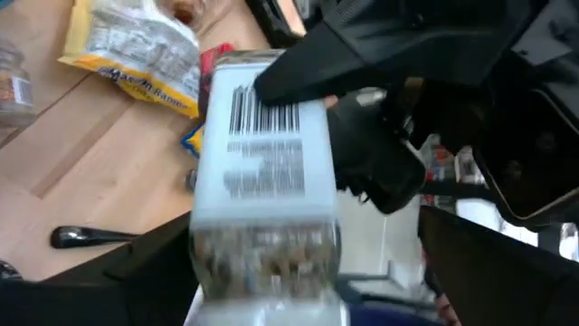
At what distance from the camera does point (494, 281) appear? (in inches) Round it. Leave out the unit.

3

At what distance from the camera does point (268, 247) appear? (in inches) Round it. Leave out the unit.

3

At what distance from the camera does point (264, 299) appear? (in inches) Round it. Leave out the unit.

3

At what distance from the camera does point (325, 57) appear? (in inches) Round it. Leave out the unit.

4

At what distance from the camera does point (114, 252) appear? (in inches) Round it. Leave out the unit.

3

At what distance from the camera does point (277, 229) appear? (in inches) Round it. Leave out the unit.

3

